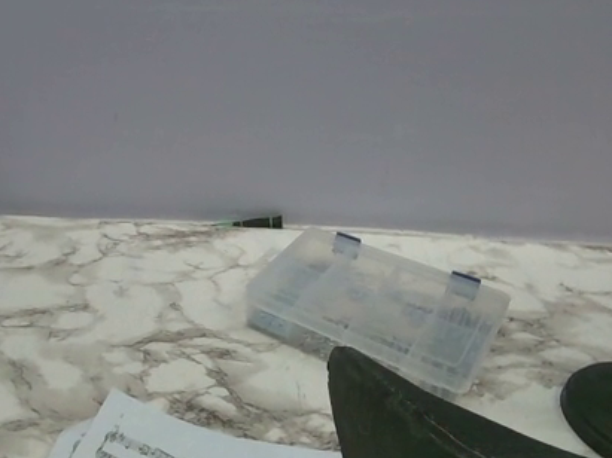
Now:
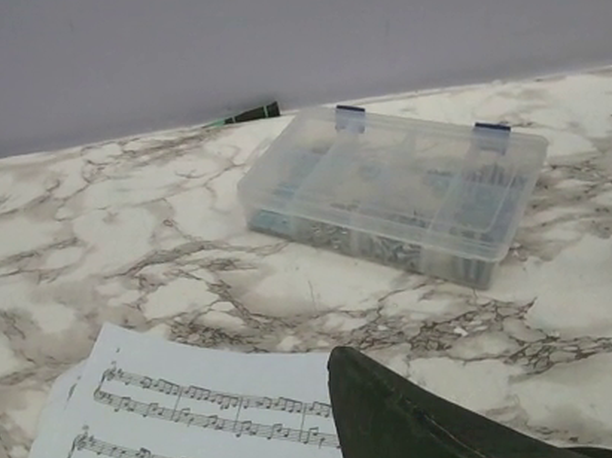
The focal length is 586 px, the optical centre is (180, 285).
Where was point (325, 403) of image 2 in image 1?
out of view
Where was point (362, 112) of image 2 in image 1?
[358, 242]
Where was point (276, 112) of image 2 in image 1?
[279, 224]
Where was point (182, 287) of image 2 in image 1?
[182, 368]
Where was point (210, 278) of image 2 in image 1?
[209, 364]
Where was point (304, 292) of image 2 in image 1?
[292, 391]
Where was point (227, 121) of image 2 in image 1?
[234, 223]
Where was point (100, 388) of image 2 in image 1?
[102, 448]
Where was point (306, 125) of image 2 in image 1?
[308, 243]
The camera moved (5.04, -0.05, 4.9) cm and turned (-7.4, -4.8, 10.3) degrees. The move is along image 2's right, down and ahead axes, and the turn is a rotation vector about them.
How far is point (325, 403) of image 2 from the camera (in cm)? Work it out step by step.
In image 1: out of view, so can't triangulate
Depth ≈ 35.9 cm
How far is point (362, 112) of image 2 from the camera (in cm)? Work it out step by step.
In image 1: (358, 242)
Lens distortion: small
Without the rotation = (358, 242) rotated by (7.4, 4.8, -10.3) degrees = (399, 125)
Disparity in x = 399 − 362 = 37 px
Pixels from centre = 399 − 180 = 219 px
Depth = (focal length × move right − pixels from centre × move ahead) ÷ disparity = (586 × 5.04 − 219 × 4.9) ÷ 37 = (2953.44 − 1073.1) ÷ 37 = 1880.34 ÷ 37 = 50.8 cm
